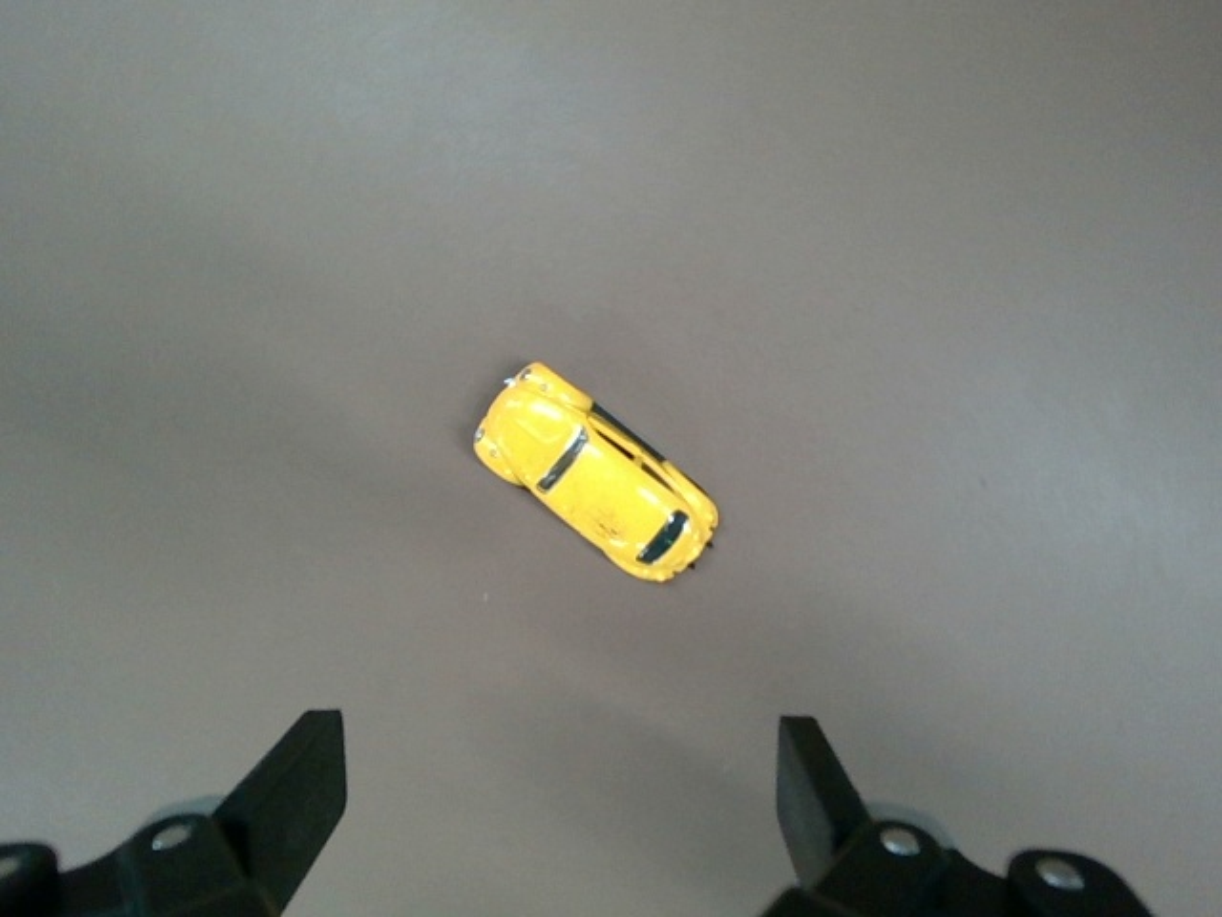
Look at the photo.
Input: Report the longest visible dimension of the yellow beetle car at x=545, y=438. No need to be exact.
Output: 11 centimetres
Input: teleop here, will the yellow beetle car at x=545, y=438 fit between the pads at 2.1 centimetres open?
Output: no
